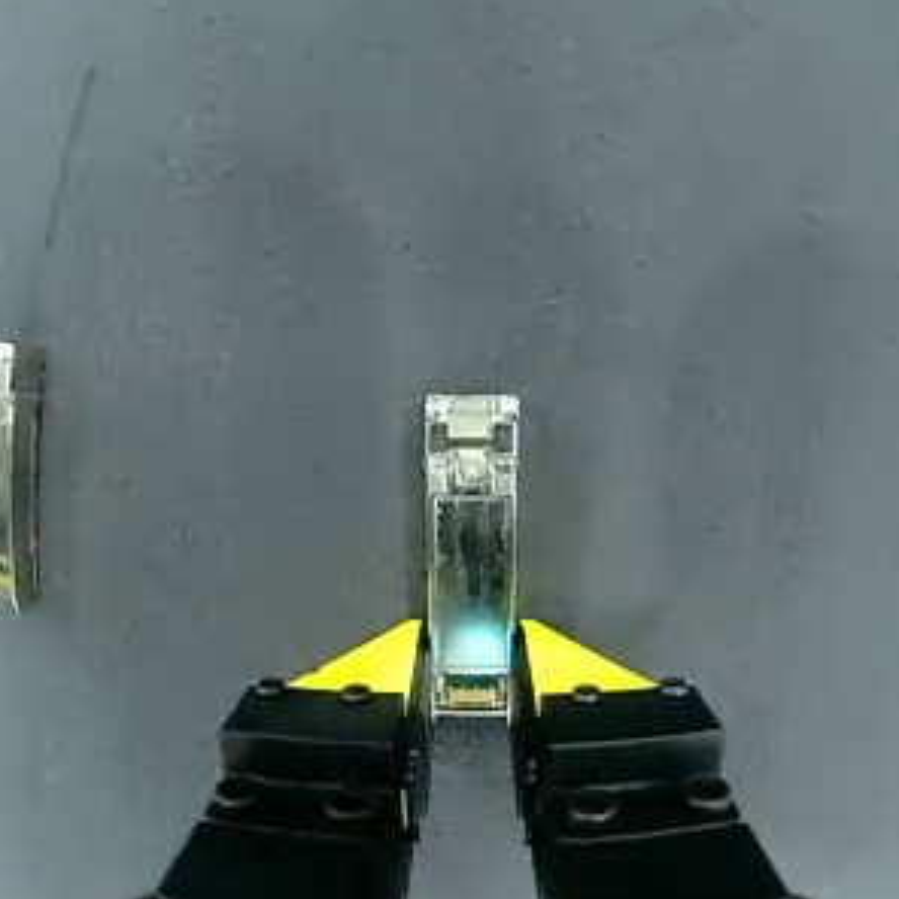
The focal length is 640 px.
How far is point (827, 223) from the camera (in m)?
0.106
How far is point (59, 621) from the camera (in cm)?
10.8
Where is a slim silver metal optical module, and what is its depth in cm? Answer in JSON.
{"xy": [475, 529], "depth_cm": 10.4}
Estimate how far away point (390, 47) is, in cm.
11.1
